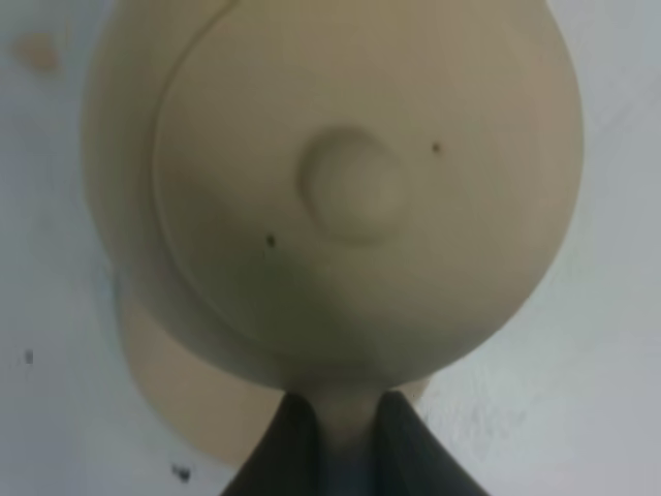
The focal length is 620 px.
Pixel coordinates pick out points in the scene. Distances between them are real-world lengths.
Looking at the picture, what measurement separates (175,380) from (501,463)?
0.137 metres

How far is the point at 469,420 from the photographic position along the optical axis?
25.5 cm

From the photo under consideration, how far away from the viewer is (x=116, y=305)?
9.12 inches

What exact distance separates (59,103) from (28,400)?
110mm

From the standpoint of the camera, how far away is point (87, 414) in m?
0.240

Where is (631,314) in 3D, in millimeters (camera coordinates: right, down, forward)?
(117, 25, 251)

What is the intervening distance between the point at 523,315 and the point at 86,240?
16.7cm

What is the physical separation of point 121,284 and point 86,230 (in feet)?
0.075

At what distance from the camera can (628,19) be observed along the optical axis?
0.737ft

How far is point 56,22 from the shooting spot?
0.211m

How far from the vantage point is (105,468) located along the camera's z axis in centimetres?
24.4

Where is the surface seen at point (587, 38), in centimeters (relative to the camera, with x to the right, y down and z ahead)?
(8.9, -7.6, 22.5)

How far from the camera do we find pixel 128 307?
0.230 meters

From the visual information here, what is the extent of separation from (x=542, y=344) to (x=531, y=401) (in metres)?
0.024

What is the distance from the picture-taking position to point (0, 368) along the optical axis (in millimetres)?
235

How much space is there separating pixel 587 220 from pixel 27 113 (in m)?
0.206

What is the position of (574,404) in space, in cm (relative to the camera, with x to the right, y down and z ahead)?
(9.7, 6.2, 25.7)

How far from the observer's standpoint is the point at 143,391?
23.8cm
